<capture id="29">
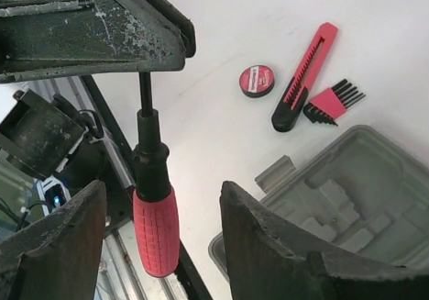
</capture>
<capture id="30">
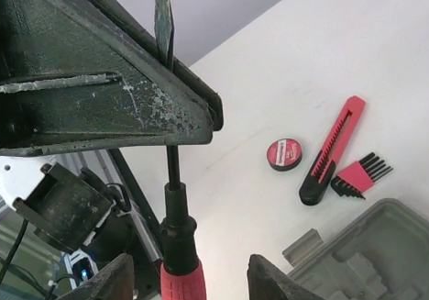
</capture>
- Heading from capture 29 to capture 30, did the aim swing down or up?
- up
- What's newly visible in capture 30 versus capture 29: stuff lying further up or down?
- up
